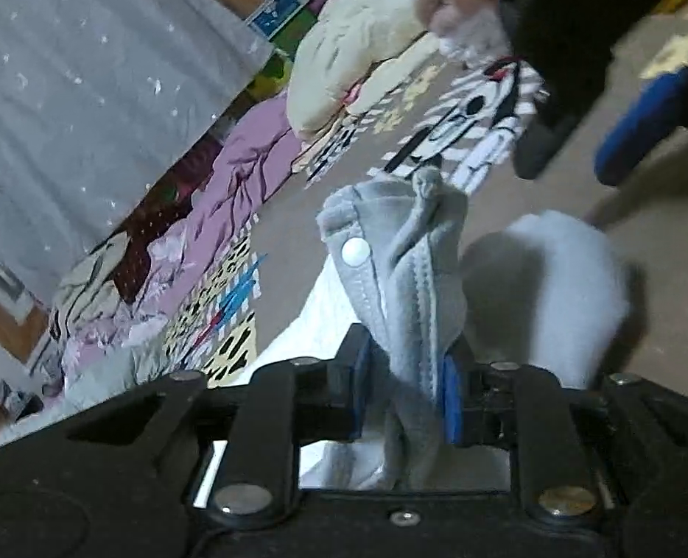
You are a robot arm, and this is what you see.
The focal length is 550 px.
Camera-wise, pixel <469, 58> or pixel <96, 36>, which is closer? Reply in plain English.
=> Looks like pixel <469, 58>.
0.6 metres — is pixel <273, 123> closer than that to the camera? (yes/no)
=> No.
Say which is nearer to the lens: pixel <277, 126> or pixel <432, 280>. Reply in plain English.
=> Looks like pixel <432, 280>.
how far away is pixel <233, 235> from the camera in this shot
Answer in m. Reply in plain English.
=> Estimated at 1.29 metres.
Compute the depth of pixel <286, 135> in camera coordinates. Answer in m. Reply in plain English.
=> 1.33 metres or so.
